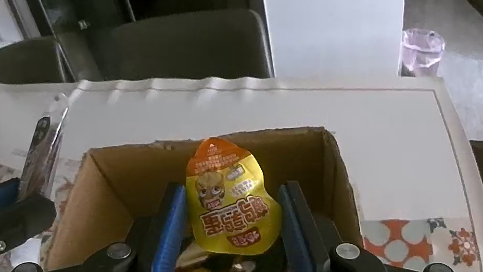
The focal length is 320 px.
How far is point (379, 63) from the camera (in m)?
1.345
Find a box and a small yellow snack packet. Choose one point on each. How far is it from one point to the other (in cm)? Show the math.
Box: pixel (118, 183), depth ≈ 31.6 cm
Small yellow snack packet: pixel (234, 217), depth ≈ 11.0 cm
Offset in the image plane ≈ 12.8 cm
Depth offset = 31.6 - 11.0 = 20.6 cm
Straight-line distance = √(offset in the image plane² + depth offset²) = √(12.8² + 20.6²) = 24.3 cm
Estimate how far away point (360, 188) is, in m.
0.373
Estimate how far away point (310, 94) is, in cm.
54.2
